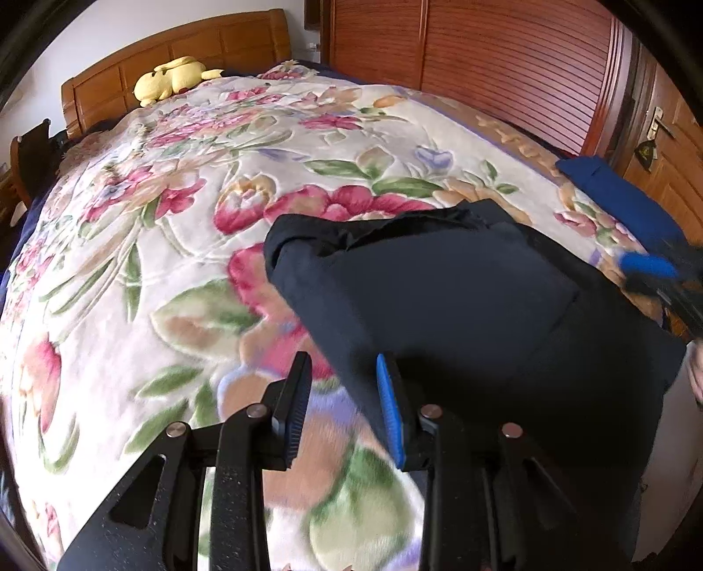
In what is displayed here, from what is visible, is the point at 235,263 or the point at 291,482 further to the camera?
the point at 235,263

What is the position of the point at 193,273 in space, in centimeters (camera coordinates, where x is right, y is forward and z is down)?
(-15.4, 24.4, -2.2)

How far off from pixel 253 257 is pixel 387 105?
53.5 centimetres

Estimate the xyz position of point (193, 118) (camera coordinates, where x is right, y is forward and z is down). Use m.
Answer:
(-0.516, 0.664, -0.598)

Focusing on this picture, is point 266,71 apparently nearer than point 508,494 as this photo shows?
No

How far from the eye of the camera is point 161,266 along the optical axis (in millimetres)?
250

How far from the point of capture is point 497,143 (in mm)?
427

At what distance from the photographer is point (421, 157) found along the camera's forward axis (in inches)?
16.22

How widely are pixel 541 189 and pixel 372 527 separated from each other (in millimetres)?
518

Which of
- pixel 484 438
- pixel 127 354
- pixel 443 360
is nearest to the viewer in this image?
pixel 484 438

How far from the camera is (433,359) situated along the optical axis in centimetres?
13.1

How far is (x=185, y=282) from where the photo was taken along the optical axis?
0.237m

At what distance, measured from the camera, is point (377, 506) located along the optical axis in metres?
0.130

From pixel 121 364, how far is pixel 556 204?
24.40 inches

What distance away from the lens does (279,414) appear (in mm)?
76

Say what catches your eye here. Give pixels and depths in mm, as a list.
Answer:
- bed (131, 247): 271 mm

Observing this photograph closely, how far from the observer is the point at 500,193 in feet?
1.169

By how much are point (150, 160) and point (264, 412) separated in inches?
26.52
